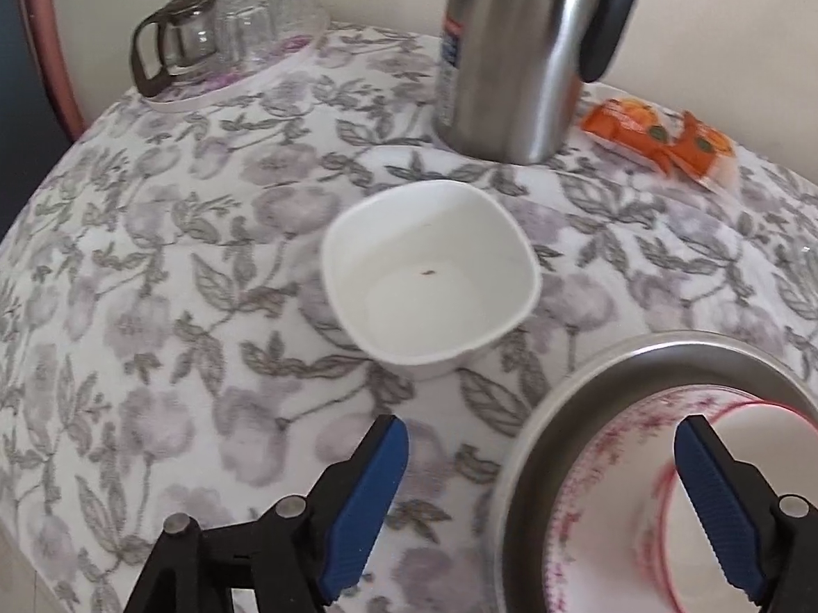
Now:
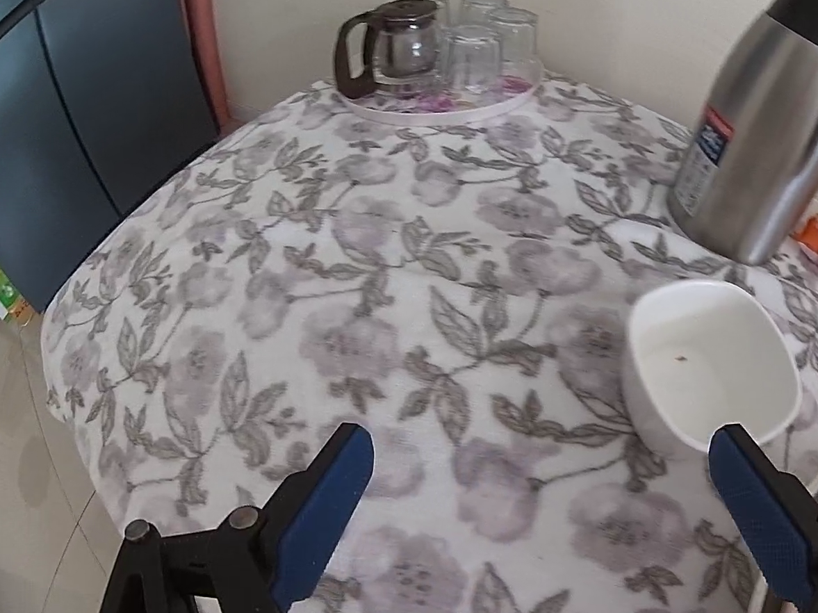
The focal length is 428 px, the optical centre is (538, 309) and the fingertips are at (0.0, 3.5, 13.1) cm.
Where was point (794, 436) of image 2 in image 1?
[581, 338]
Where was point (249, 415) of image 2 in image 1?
[76, 409]
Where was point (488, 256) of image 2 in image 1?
[238, 212]
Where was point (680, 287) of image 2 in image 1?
[387, 196]
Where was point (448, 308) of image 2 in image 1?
[207, 270]
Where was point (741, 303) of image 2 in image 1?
[470, 199]
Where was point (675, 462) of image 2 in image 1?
[424, 383]
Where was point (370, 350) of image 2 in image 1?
[150, 325]
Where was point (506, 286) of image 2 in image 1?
[257, 237]
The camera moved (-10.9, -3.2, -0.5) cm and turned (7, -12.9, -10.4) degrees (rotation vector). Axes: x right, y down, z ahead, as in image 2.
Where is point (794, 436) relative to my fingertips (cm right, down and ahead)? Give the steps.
Match in image 1: (581, 338)
Lens distortion: too large to triangulate
Estimated depth ≈ 26.8 cm
Right of the camera ≈ 19.2 cm
Down from the camera ≈ 9.5 cm
From the fingertips = (right, down, depth) - fingertips = (19.2, 9.5, 26.8) - (0.0, 3.5, 13.1) = (19.2, 6.0, 13.7) cm
If I closed now, would that point be between the fingertips? no
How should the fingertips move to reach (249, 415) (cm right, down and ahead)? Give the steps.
Match in image 1: (76, 409)
Lens distortion: too large to triangulate
Estimated depth ≈ 22.8 cm
Right of the camera ≈ -18.9 cm
Down from the camera ≈ 6.9 cm
From the fingertips = (right, down, depth) - fingertips = (-18.9, 6.9, 22.8) - (0.0, 3.5, 13.1) = (-18.9, 3.4, 9.7) cm
If I closed now, would that point be between the fingertips? no
